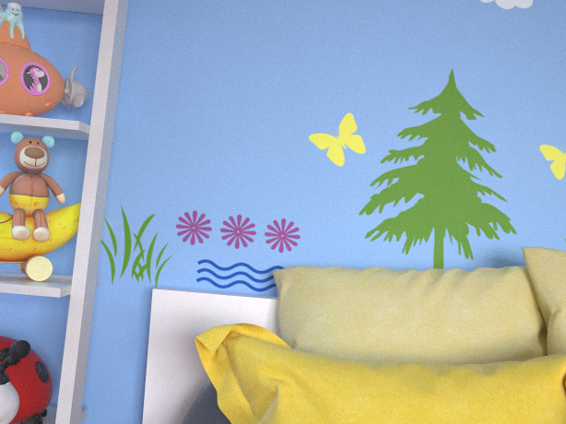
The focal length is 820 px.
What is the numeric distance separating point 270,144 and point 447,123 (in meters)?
0.39

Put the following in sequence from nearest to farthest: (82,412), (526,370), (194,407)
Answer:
(526,370) → (194,407) → (82,412)

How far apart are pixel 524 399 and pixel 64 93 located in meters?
1.09

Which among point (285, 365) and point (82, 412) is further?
point (82, 412)

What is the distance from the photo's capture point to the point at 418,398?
3.80 feet

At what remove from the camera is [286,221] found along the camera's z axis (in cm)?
180

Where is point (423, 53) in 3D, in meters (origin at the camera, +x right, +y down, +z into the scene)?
(0.31, -0.35, 1.78)

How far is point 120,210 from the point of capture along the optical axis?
1.81 meters

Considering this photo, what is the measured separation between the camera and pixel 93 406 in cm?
181

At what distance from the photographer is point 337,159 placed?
1792mm

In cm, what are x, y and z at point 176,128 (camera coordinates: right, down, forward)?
(-23, -18, 181)

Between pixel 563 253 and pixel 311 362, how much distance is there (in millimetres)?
607

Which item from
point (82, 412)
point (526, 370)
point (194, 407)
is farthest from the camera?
point (82, 412)

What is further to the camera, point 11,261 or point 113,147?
point 113,147

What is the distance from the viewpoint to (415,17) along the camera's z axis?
1786 mm

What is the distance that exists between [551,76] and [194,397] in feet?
3.41

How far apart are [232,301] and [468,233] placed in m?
0.54

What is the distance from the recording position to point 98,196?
1.61 m

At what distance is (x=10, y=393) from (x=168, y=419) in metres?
0.35

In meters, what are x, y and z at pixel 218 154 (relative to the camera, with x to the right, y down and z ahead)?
(-0.14, -0.12, 1.80)

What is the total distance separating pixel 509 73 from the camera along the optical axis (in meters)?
1.77

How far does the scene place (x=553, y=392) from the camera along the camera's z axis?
3.84ft
